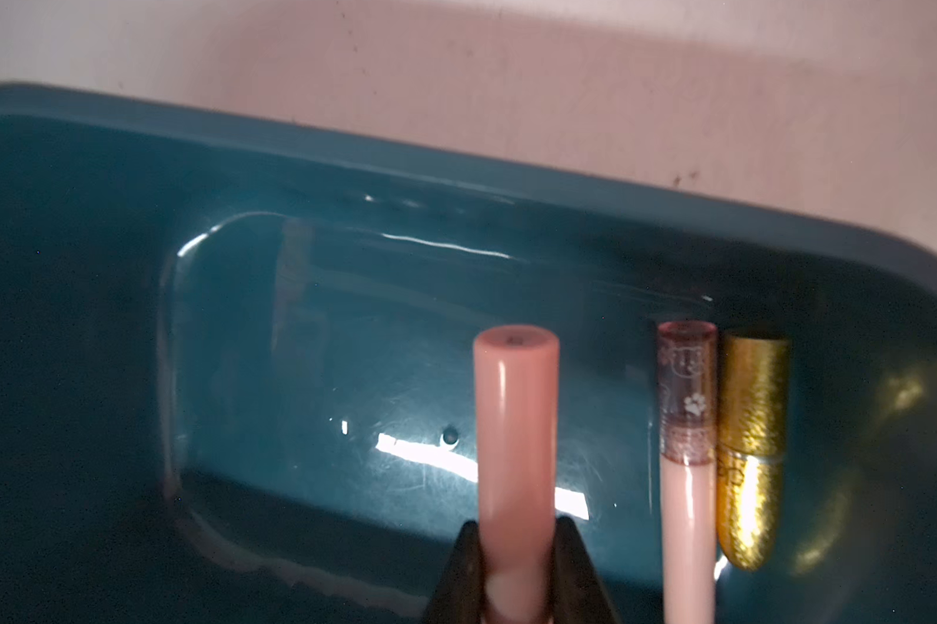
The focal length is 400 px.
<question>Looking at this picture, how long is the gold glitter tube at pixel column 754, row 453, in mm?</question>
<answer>73 millimetres</answer>
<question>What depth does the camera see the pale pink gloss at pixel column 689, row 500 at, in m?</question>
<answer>0.132 metres</answer>
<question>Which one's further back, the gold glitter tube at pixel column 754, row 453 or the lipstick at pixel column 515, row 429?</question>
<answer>the gold glitter tube</answer>
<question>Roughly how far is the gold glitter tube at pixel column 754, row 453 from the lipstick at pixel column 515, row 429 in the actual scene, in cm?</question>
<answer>8.9 centimetres</answer>
